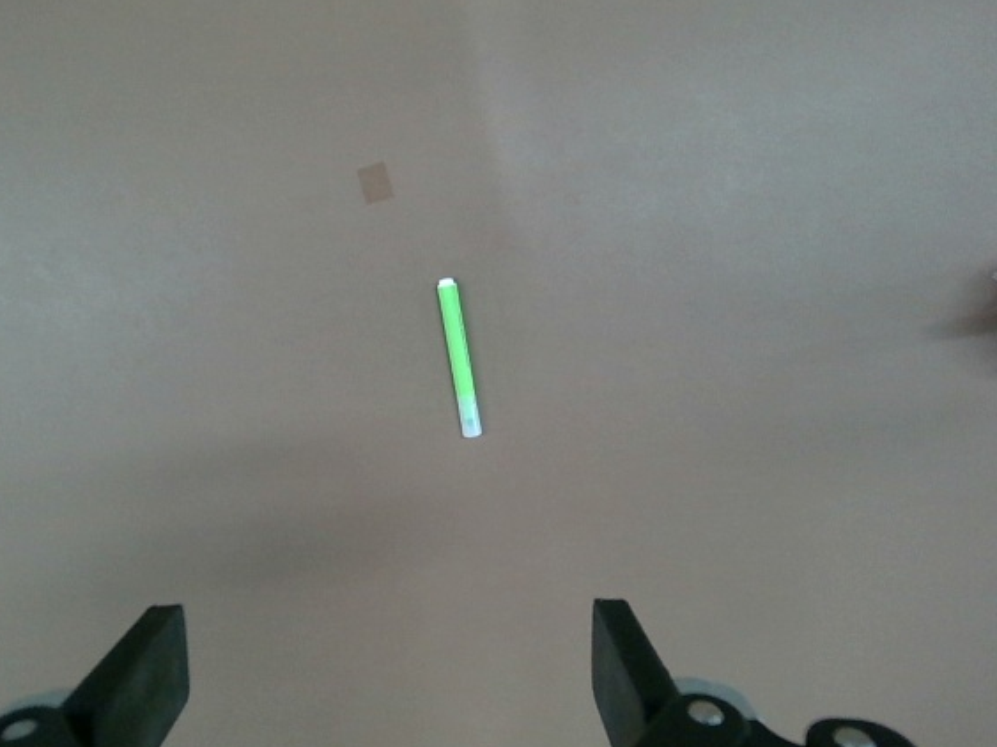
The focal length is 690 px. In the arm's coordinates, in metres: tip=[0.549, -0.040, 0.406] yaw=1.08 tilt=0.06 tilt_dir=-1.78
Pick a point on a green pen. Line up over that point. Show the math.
Green pen: at (448, 289)
Going straight down, the gripper lands at: (452, 377)
Gap right in the picture: about -0.002 m
Gap up in the picture: about 0.073 m
Picture right, in the arm's axes = (cos(yaw), sin(yaw)) = (cos(1.08), sin(1.08)) = (0.471, 0.882)
Picture up, in the arm's axes = (-sin(yaw), cos(yaw)) = (-0.882, 0.471)
Move = gap right * picture right + gap up * picture up = -0.002 * (0.471, 0.882) + 0.073 * (-0.882, 0.471) = (-0.065, 0.033) m
Goal = tip + move = (0.549, -0.040) + (-0.065, 0.033) = (0.484, -0.007) m
Length of the move = sqrt((-0.065)^2 + 0.033^2) = 0.073 m
Lined up before the move (within 0.02 m)? 0.073 >= 0.02, so no
